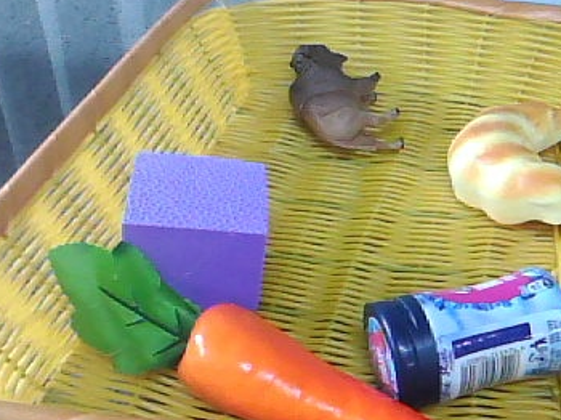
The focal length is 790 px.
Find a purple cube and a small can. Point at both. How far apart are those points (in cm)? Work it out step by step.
Purple cube: pixel (196, 217), depth ≈ 33.8 cm
Small can: pixel (441, 345), depth ≈ 31.5 cm
Difference across the image ≈ 11.6 cm
Depth difference = 33.8 - 31.5 = 2.3 cm
Straight-line distance = √(difference across the image² + depth difference²) = √(11.6² + 2.3²) = 11.8 cm
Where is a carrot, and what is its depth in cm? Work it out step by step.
Pixel: (254, 371)
Edge pixels: (245, 418), (290, 336)
Apparent size = √((290 - 245)² + (418 - 336)²) = 94 px
Real size ≈ 3.8 cm
Depth = focal length · real size / apparent size = 790 · 3.8 / 94 = 31.9 cm
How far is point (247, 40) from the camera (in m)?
0.537
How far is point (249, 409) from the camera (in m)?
0.311
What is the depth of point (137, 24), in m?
0.638
